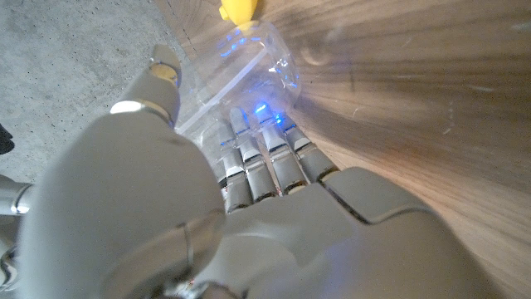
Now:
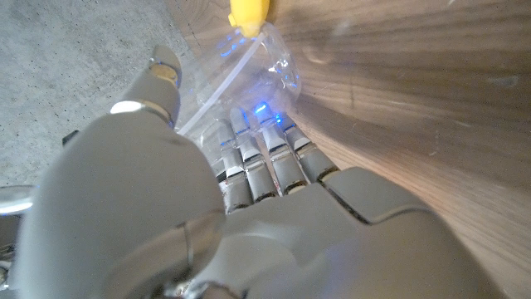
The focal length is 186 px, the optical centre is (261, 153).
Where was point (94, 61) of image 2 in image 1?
[91, 70]
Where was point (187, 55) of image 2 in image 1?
[185, 61]
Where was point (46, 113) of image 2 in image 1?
[42, 124]
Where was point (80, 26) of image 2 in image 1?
[76, 37]
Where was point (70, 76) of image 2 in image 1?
[67, 87]
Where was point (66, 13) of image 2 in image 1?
[63, 24]
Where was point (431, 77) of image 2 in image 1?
[443, 37]
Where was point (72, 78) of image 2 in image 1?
[69, 88]
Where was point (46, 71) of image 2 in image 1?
[42, 82]
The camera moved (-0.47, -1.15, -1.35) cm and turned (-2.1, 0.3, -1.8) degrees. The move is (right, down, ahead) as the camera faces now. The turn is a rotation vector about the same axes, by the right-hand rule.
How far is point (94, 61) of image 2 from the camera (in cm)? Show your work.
Match in image 1: (91, 70)
Lens distortion: small, but non-square pixels can throw off triangulation
Estimated depth ≈ 64.2 cm
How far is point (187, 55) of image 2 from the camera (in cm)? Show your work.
Match in image 1: (185, 61)
Lens distortion: small, but non-square pixels can throw off triangulation
Estimated depth ≈ 75.9 cm
